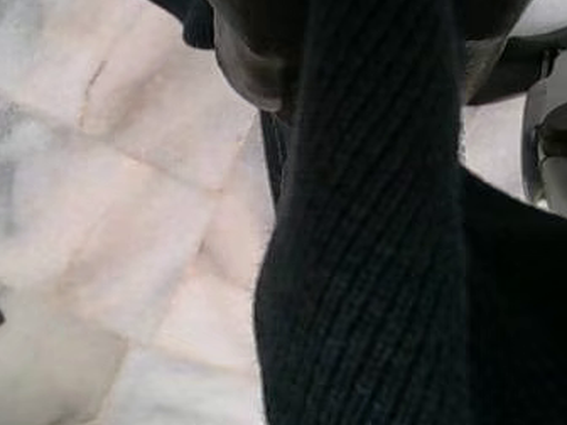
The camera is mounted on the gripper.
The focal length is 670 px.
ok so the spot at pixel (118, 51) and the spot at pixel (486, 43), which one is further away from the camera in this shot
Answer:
the spot at pixel (118, 51)
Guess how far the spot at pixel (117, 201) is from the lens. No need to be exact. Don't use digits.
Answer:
eighty-six centimetres
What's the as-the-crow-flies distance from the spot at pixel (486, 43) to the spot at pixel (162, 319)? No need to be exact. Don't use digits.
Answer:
ninety centimetres
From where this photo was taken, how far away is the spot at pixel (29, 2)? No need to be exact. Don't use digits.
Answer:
seventy-seven centimetres
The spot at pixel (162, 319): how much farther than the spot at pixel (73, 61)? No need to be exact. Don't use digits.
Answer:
fourteen centimetres
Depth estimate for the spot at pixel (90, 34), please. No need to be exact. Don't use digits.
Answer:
seventy-eight centimetres
